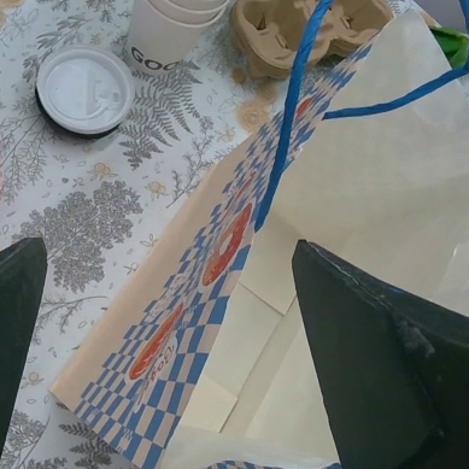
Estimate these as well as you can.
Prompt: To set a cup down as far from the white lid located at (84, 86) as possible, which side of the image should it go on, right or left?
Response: right

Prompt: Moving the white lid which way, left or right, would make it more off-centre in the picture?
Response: left

